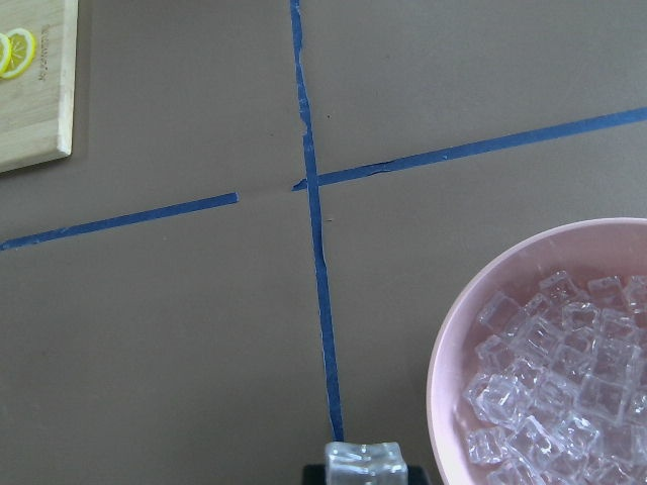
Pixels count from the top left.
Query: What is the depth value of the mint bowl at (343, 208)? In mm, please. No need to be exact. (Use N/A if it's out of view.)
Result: N/A
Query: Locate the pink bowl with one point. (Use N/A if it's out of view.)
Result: (445, 345)
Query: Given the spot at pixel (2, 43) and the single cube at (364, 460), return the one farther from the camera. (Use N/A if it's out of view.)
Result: spot at pixel (2, 43)
